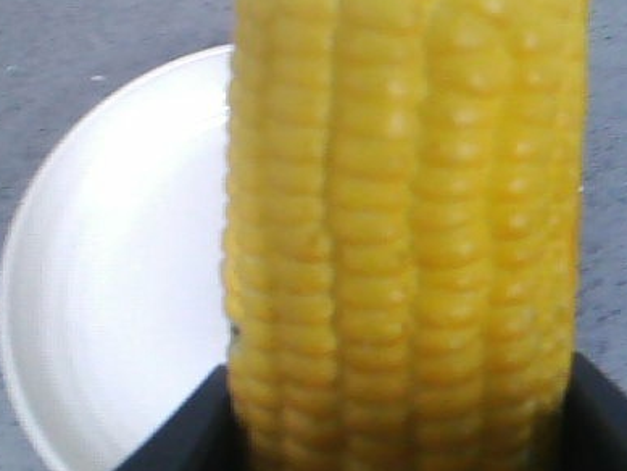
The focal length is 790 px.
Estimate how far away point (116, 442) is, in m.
0.292
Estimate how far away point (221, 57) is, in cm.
33.4
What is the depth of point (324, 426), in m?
0.095
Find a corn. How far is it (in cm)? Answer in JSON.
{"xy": [408, 92], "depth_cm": 8.7}
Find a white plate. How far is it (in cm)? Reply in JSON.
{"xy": [112, 326], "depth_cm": 31.1}
